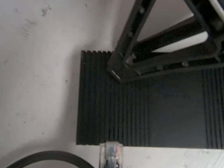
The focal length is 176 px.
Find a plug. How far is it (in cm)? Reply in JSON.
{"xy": [111, 163], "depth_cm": 8.8}
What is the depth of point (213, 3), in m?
0.072
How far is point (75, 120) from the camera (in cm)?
15.0
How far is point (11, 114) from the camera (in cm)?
15.3
